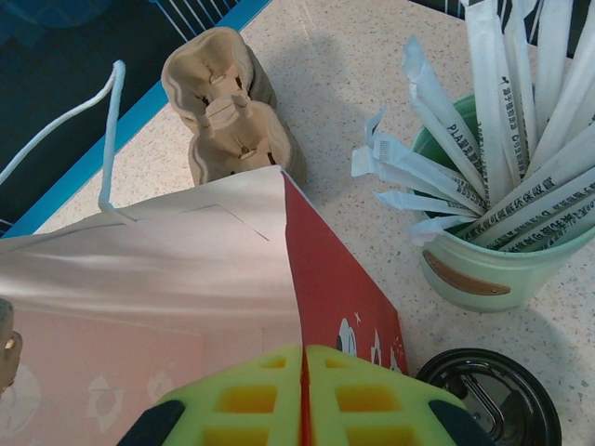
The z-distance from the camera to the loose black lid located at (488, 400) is 0.250 metres.
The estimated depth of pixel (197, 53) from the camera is 0.412 metres.
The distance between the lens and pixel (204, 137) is 0.378 metres.
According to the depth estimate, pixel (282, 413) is 0.060 metres from the camera.
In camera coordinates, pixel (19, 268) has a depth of 0.191 metres.
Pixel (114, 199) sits 0.527 metres from the camera.
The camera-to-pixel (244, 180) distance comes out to 0.115 metres.
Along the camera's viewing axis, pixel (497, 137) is 0.213 metres out.
